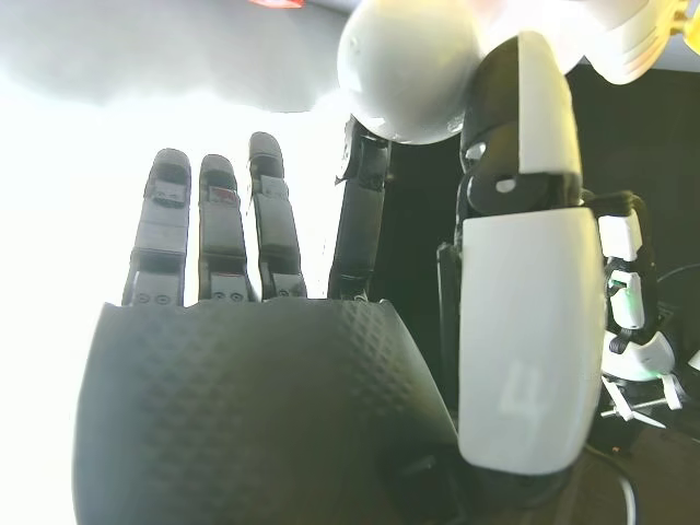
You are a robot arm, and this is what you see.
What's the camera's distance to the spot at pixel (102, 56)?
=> 28.6 centimetres.
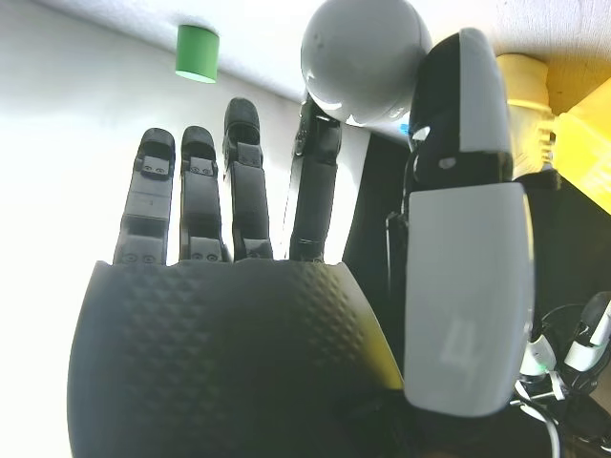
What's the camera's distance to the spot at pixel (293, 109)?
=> 49.6 centimetres.
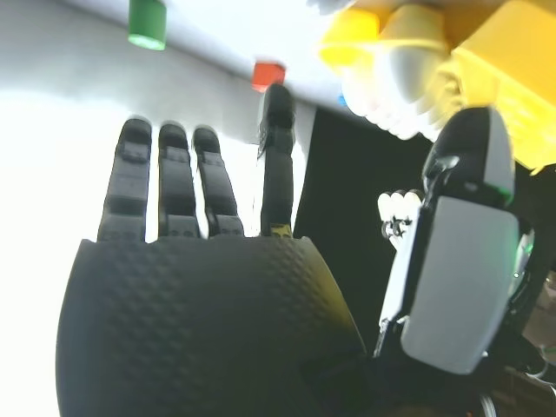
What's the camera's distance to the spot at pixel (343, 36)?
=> 19.5 centimetres.
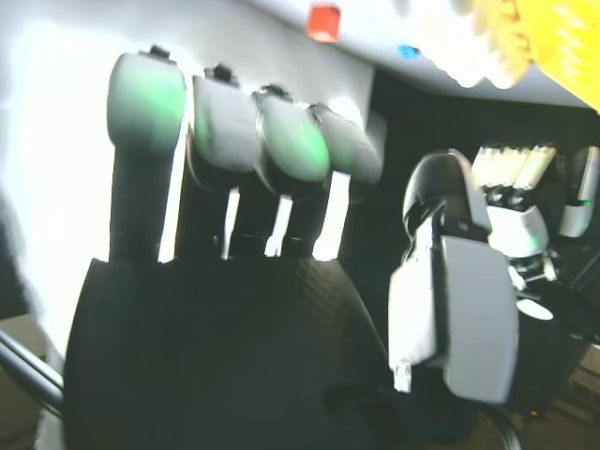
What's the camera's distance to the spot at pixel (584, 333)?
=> 40.9 centimetres.
